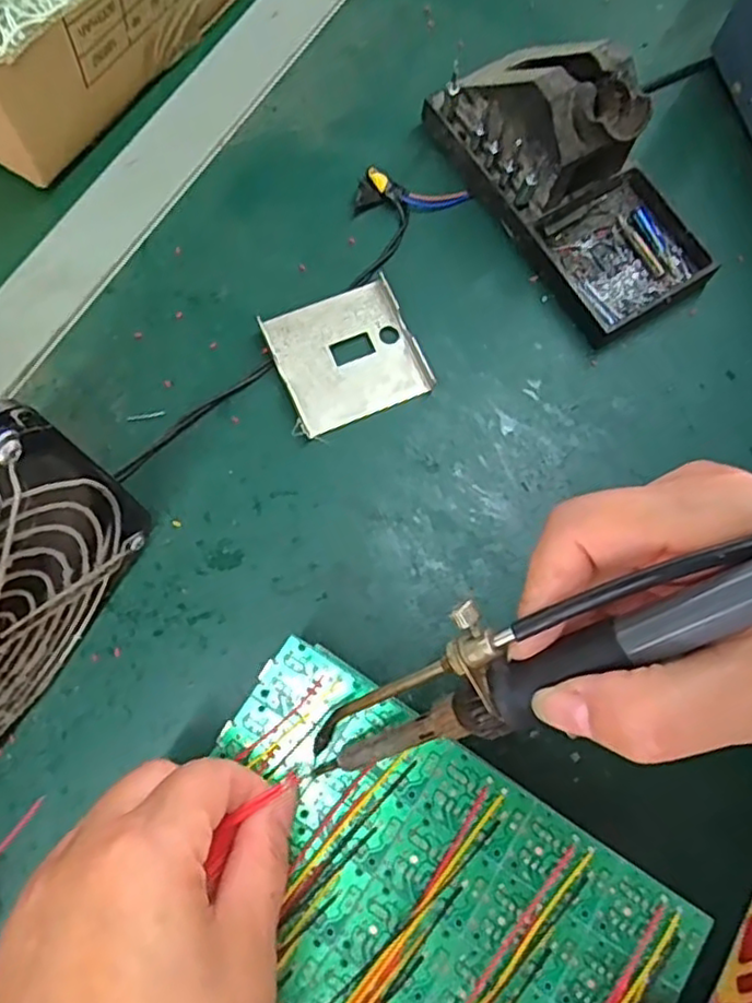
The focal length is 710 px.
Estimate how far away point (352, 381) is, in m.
0.344
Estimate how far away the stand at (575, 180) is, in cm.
35.0
